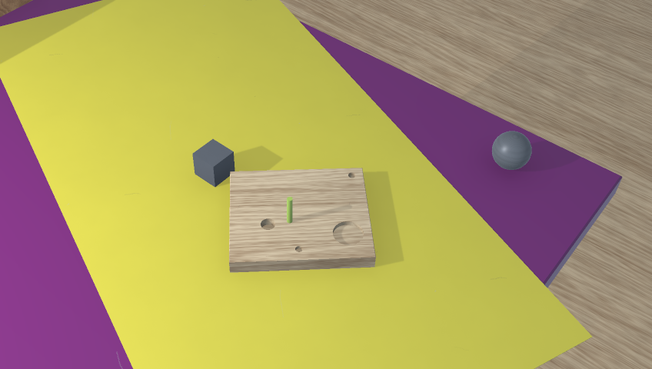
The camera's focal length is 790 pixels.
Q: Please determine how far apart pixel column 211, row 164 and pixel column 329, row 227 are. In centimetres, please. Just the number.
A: 13.3
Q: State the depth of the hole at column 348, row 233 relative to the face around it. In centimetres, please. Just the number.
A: 0.5
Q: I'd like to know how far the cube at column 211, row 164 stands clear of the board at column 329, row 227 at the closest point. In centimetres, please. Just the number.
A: 0.6
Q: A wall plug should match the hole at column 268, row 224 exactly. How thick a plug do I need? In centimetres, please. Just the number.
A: 1.4
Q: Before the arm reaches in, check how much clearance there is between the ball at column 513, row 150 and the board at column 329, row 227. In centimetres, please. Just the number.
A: 13.6
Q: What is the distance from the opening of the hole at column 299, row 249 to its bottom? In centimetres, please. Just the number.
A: 0.4
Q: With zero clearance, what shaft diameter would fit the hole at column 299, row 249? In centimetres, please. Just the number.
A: 0.7
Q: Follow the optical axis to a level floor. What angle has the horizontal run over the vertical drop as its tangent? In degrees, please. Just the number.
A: 44
